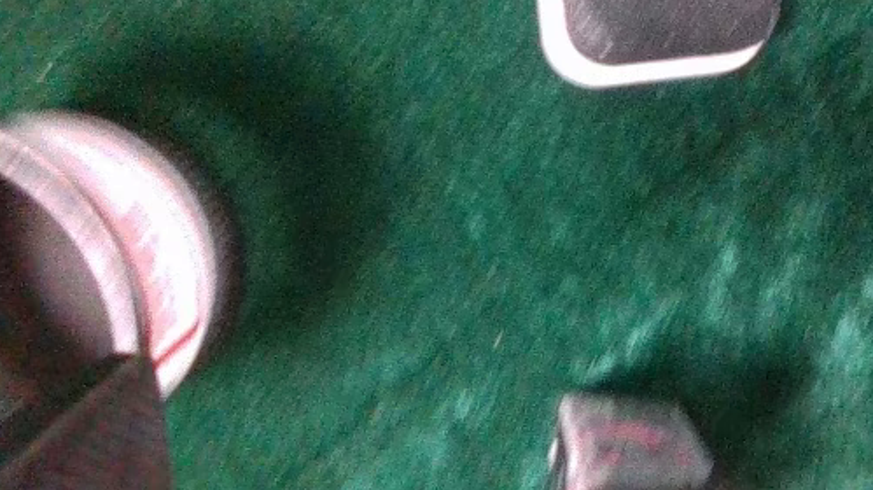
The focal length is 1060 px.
The gripper needs to line up with the small red-and-grey can at column 111, row 258; what side-to-side move does that take in m? Round it.
0.09 metres to the left

